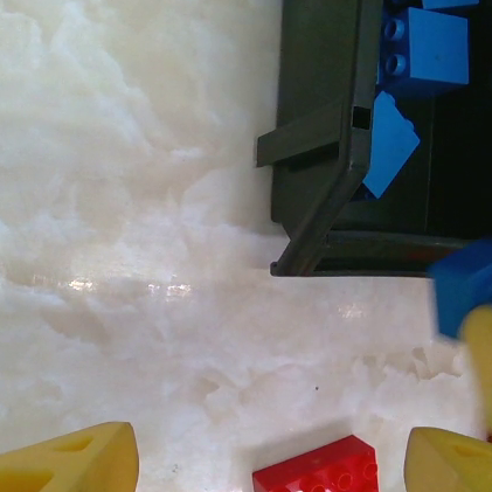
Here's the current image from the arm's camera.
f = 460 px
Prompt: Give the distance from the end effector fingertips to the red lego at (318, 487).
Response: ~152 mm

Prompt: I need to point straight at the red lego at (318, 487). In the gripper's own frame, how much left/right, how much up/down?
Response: 24 mm right and 120 mm down

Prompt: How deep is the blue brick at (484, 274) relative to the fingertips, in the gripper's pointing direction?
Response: ~74 mm

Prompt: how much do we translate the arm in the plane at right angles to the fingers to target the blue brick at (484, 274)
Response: 73 mm right and 5 mm up

